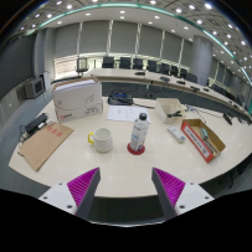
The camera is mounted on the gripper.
**Depth estimate for the bench located at [124, 164], please. (in cm) Number only.**
45.8

**Tell me whether point [158, 138] is closer to the camera than point [155, 85].**
yep

**the camera and point [122, 191] less than 80 centimeters apart?**
yep

**Which is the closer of the two, point [165, 112] or point [75, 100]?**
point [75, 100]

**i need the depth for point [85, 134]
(in cm) Number only.**
57.8

**distance from camera to point [212, 163]? (in cm) Number only.**
46.6

